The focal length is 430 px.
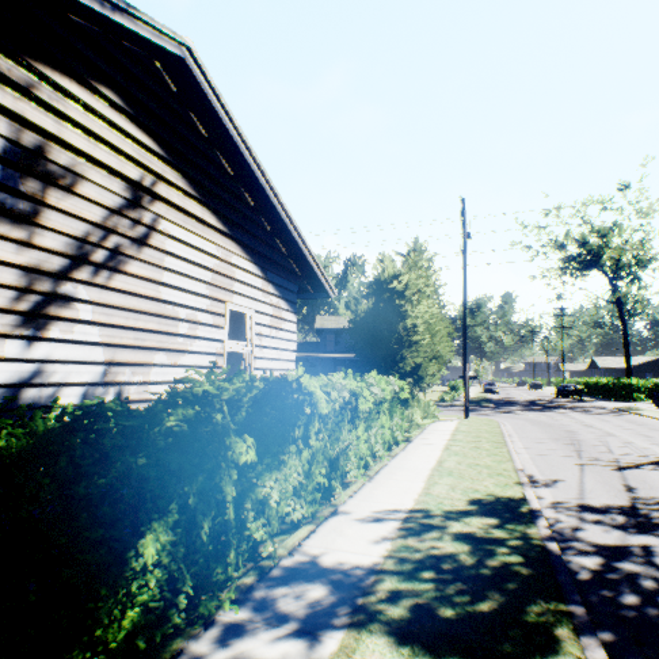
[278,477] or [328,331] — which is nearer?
[278,477]

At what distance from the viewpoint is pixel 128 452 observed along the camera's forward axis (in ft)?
9.67

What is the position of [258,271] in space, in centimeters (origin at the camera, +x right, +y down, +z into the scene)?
(-143, -115, 885)

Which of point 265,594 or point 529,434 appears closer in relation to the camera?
point 265,594

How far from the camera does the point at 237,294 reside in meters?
8.10

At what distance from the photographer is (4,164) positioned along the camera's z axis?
167 inches

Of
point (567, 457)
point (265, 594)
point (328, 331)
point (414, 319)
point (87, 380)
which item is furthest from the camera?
point (328, 331)

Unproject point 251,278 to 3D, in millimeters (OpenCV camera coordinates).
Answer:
(-1519, -987, 8594)

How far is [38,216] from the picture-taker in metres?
4.52

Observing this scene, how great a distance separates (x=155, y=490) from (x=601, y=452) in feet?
47.6

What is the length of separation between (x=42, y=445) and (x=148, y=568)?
3.82 feet

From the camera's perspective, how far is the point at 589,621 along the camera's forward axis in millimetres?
3860

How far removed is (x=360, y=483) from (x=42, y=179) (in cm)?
732

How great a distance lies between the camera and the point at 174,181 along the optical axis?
256 inches

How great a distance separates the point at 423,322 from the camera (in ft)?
54.5

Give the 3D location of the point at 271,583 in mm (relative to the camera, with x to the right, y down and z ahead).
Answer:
(-611, 2726, 4582)

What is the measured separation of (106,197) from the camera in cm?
534

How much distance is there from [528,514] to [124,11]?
8.78 metres

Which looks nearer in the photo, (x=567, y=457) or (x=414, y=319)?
(x=567, y=457)

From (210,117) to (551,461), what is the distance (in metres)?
11.8

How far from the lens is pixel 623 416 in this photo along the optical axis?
26265 millimetres

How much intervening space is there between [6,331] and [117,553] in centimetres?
248

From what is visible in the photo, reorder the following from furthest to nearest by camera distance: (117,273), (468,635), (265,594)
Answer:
(117,273), (265,594), (468,635)
